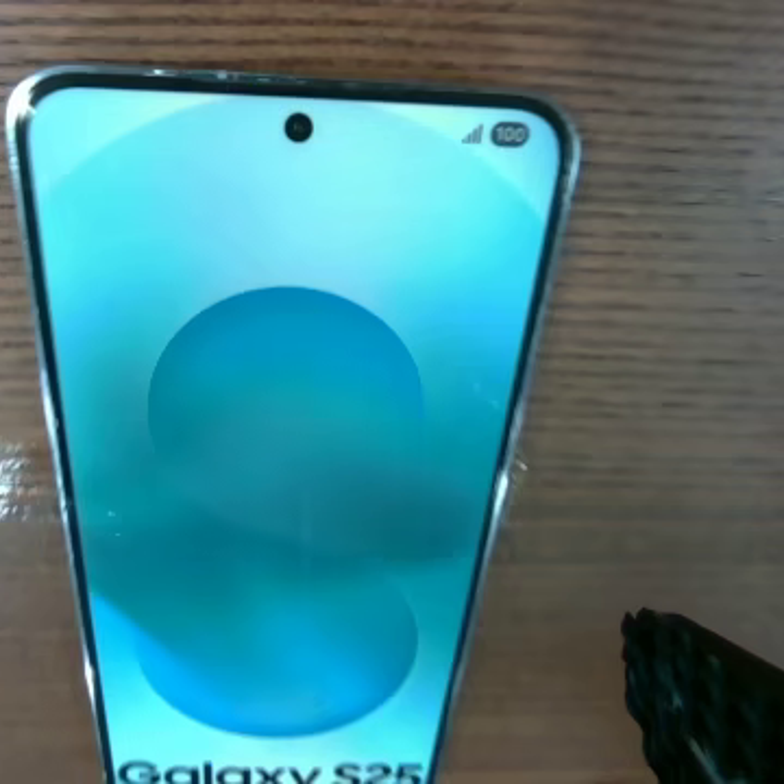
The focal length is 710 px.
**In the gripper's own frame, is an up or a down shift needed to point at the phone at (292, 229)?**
up

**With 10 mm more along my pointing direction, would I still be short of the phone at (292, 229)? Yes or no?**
yes

